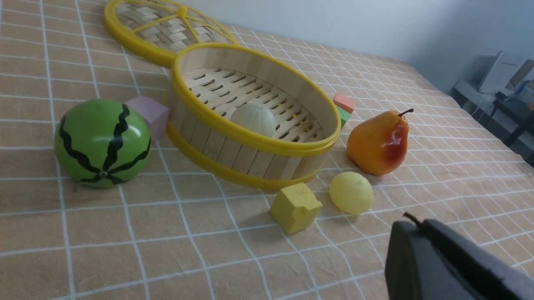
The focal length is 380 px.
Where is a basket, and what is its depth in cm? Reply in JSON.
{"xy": [225, 75], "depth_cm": 54.6}
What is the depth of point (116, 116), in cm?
30.5
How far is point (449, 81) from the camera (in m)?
1.332
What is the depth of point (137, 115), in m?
0.325
